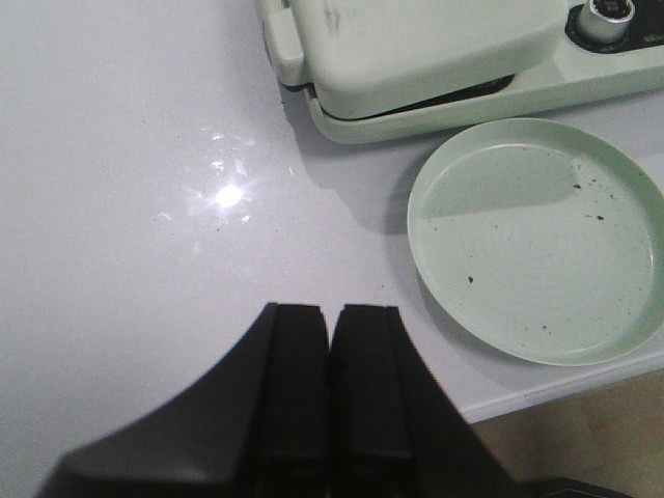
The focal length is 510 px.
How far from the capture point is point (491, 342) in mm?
333

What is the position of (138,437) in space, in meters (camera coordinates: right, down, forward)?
(-0.026, 0.028, 0.069)

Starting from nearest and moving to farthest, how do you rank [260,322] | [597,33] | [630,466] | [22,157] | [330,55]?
[260,322]
[330,55]
[597,33]
[22,157]
[630,466]

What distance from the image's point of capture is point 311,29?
335 mm

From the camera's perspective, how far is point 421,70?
0.32 meters

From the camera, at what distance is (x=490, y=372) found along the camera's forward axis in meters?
0.34

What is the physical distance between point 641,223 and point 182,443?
39.8cm

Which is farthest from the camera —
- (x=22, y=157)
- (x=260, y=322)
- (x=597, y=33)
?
(x=22, y=157)

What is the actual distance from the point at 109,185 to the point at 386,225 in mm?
216

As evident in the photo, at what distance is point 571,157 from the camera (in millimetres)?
404

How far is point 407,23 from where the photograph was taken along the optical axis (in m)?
0.32

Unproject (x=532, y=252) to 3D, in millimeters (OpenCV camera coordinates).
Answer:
(145, 18, 371)

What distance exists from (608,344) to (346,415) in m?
0.32

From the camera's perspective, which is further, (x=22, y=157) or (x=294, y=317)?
(x=22, y=157)

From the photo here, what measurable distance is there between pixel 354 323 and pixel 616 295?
316mm

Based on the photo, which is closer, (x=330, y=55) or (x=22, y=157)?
(x=330, y=55)

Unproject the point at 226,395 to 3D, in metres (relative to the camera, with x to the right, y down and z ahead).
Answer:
(-0.016, 0.026, 0.080)

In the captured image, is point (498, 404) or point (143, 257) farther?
point (143, 257)

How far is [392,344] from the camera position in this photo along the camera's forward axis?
100 millimetres

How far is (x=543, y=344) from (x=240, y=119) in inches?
11.31

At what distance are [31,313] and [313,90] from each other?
248mm

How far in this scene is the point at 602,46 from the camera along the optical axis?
37.2cm

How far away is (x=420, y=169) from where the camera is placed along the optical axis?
405 mm
